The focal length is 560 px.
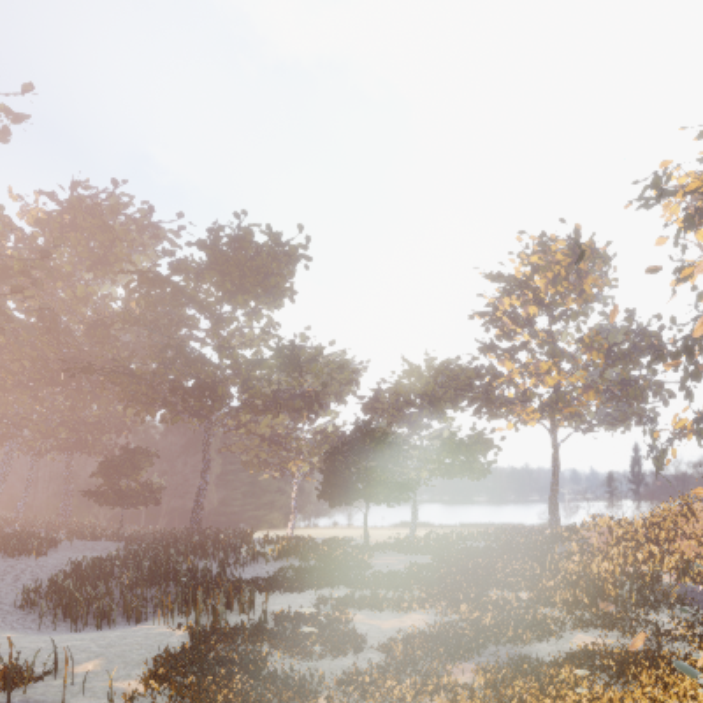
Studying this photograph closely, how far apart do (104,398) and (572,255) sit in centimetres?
5173

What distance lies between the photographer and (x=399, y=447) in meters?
38.6

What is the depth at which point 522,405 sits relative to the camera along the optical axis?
55.1m

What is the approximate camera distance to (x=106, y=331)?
177ft

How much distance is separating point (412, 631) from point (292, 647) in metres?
4.21

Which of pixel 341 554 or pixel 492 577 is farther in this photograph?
pixel 341 554

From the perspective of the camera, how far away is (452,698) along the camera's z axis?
11.0 meters

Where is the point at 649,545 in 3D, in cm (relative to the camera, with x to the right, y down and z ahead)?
(2053, 1341, 3542)

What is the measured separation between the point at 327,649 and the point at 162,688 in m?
4.69

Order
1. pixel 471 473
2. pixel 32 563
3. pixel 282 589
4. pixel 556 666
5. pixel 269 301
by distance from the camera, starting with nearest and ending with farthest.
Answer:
1. pixel 556 666
2. pixel 282 589
3. pixel 32 563
4. pixel 269 301
5. pixel 471 473

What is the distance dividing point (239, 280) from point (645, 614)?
124 ft

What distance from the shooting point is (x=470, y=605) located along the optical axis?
20.2 m

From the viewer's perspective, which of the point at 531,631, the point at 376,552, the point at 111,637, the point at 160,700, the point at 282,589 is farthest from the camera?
the point at 376,552

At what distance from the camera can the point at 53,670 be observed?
14.3 metres

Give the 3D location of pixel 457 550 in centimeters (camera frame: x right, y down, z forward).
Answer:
(739, 1376, 3674)

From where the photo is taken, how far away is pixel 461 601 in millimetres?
20913

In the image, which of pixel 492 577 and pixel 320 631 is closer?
pixel 320 631

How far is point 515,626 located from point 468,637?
7.81 ft

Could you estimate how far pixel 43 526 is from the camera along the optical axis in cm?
5525

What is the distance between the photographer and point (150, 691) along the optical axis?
1267 centimetres

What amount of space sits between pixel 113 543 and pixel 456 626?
36858 millimetres

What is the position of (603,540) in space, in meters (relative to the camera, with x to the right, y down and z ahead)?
(18.43, 13.84, 37.94)

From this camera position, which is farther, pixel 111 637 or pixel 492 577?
pixel 492 577
